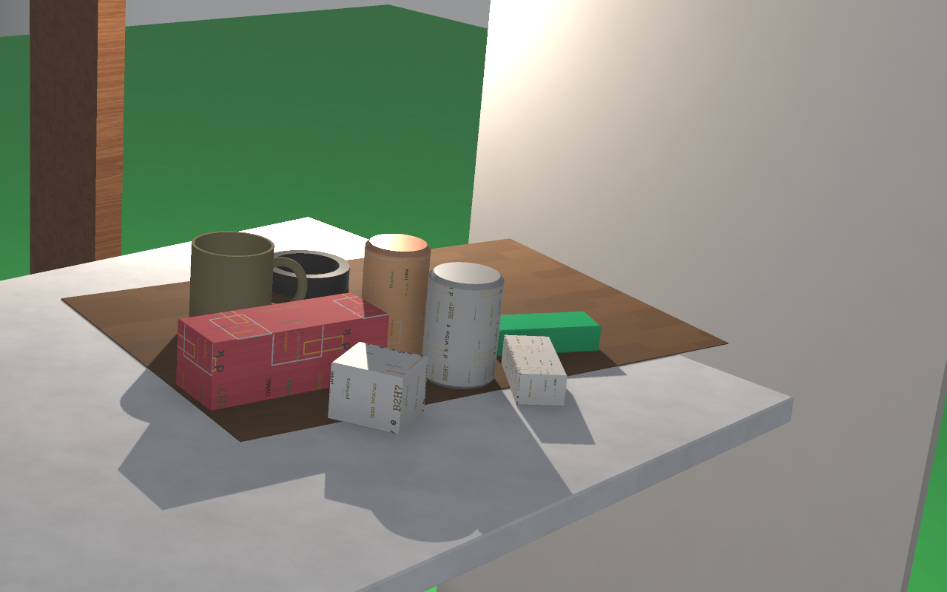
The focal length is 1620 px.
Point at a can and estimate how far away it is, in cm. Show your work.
Pixel: (462, 324)
Opposite edges: (455, 388), (468, 263)
Size in the image = sqrt((468 - 455)^2 + (388 - 263)^2) = 126 px
Physical size: about 12.5 cm
Depth = focal length * physical size / size in the image = 1620 * 12.5 / 126 = 160.7 cm
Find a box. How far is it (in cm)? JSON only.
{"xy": [533, 371], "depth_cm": 156.8}
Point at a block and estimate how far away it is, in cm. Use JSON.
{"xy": [555, 328], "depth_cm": 170.0}
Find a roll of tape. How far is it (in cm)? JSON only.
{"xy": [313, 263], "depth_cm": 188.1}
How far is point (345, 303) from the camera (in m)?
1.601
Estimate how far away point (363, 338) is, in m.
1.572
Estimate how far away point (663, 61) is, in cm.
209.1
